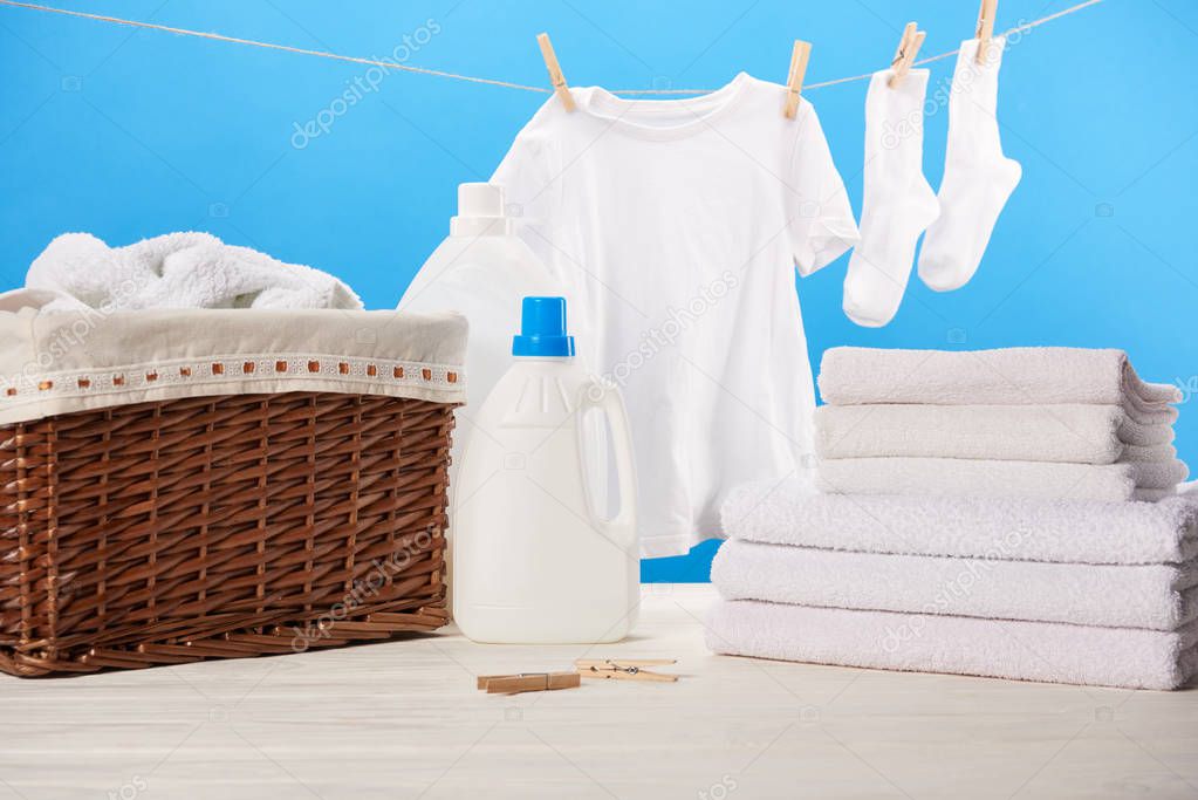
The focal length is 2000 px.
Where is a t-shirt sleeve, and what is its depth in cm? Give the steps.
Location: (817, 200)
Opposite edges: (805, 102), (823, 266)
Size in pixels = √((823 − 805)² + (266 − 102)²) = 165 px
Real size ≈ 16.3 cm
Distance = focal length × real size ÷ size in pixels = 2000 × 16.3 ÷ 165 = 197.6 cm
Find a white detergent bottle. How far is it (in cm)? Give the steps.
Location: (543, 500)
Opposite edges: (543, 298), (543, 642)
Size in pixels = 642 − 298 = 344 px
Real size ≈ 24.9 cm
Distance = focal length × real size ÷ size in pixels = 2000 × 24.9 ÷ 344 = 144.8 cm
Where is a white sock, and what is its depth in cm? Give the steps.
Location: (889, 199)
Opposite edges: (875, 326), (908, 72)
Size in pixels = √((908 − 875)² + (326 − 72)²) = 256 px
Real size ≈ 26.1 cm
Distance = focal length × real size ÷ size in pixels = 2000 × 26.1 ÷ 256 = 203.9 cm
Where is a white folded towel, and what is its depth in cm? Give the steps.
Location: (1000, 479)
Opposite edges: (814, 479), (1184, 479)
Size in pixels = 1184 − 814 = 370 px
Real size ≈ 25.4 cm
Distance = focal length × real size ÷ size in pixels = 2000 × 25.4 ÷ 370 = 137.3 cm
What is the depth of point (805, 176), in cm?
197.0
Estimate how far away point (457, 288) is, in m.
1.583
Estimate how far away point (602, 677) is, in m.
1.333
